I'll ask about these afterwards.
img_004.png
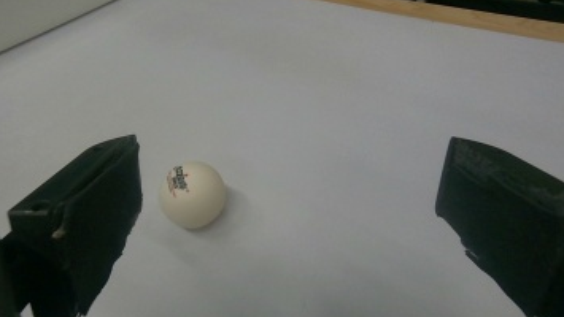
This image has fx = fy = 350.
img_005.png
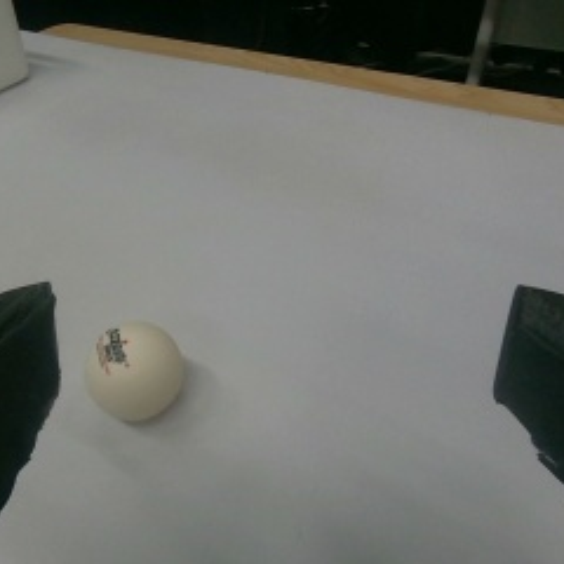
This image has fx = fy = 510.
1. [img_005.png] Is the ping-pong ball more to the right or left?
left
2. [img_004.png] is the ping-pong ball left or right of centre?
left
